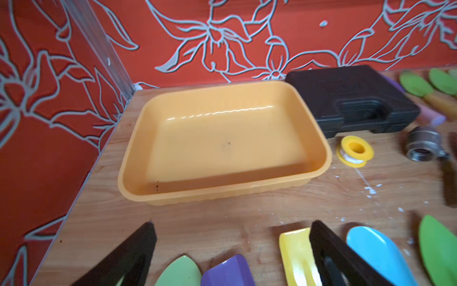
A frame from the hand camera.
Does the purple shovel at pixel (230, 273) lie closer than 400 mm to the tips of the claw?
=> Yes.
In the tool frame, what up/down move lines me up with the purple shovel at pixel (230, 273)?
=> 169 mm down.
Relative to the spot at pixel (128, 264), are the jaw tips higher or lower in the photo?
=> Higher.
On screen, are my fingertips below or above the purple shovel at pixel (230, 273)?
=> Above.
